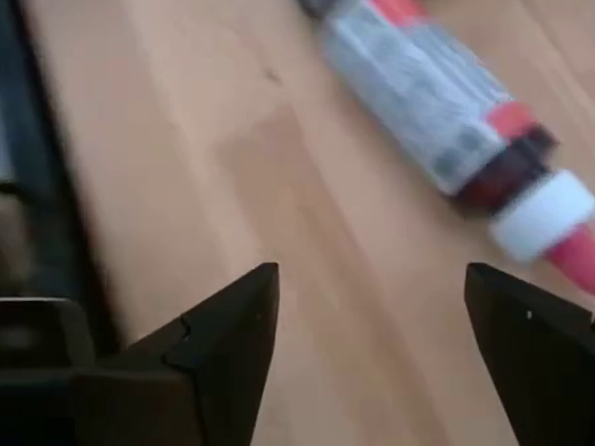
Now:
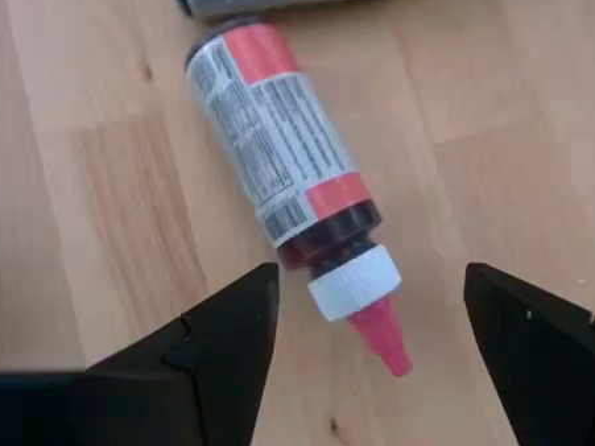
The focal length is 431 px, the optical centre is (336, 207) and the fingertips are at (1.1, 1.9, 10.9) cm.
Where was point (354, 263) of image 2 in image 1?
[540, 192]
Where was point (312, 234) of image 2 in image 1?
[493, 162]
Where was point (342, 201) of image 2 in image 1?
[518, 123]
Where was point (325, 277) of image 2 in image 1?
[508, 214]
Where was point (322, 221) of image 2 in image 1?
[503, 143]
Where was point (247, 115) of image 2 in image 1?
[401, 61]
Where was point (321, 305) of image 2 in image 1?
[506, 246]
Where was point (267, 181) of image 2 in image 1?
[434, 116]
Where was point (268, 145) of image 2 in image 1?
[430, 80]
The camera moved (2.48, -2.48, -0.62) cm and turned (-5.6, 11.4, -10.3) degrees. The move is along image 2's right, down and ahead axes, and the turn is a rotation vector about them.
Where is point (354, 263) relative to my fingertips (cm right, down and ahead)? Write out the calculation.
In image 1: (540, 192)
Lens distortion: small
Without the rotation = (540, 192) rotated by (5.6, -11.4, 10.3) degrees = (447, 179)
Parallax in x = 447 - 354 = 93 px
Pixels from centre = 447 - 336 = 111 px
Depth = (focal length * move right - pixels from centre * move ahead) / parallax = (431 * 2.48 - 111 * (-0.62)) / 93 = (1068.88 - (-68.82)) / 93 = 1137.7 / 93 = 12.2 cm
Right of the camera = (x - centre x) * depth / focal length = (354 - 336) * 12.2 / 431 = 0.5 cm
Down from the camera = (y - centre y) * depth / focal length = (263 - 207) * 12.2 / 431 = 1.6 cm
From the fingertips = (right, down, depth) - fingertips = (0.5, 1.6, 12.2) - (1.1, 1.9, 10.9) = (-0.6, -0.3, 1.3) cm
Between the fingers? maybe
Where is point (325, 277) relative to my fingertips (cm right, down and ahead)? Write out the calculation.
In image 1: (508, 214)
Lens distortion: small
Without the rotation = (508, 214) rotated by (5.6, -11.4, 10.3) degrees = (415, 194)
Parallax in x = 415 - 325 = 90 px
Pixels from centre = 415 - 336 = 79 px
Depth = (focal length * move right - pixels from centre * move ahead) / parallax = (431 * 2.48 - 79 * (-0.62)) / 90 = (1068.88 - (-48.98)) / 90 = 1117.86 / 90 = 12.4 cm
Right of the camera = (x - centre x) * depth / focal length = (325 - 336) * 12.4 / 431 = -0.3 cm
Down from the camera = (y - centre y) * depth / focal length = (277 - 207) * 12.4 / 431 = 2.0 cm
From the fingertips = (right, down, depth) - fingertips = (-0.3, 2.0, 12.4) - (1.1, 1.9, 10.9) = (-1.4, 0.1, 1.5) cm
Between the fingers? maybe
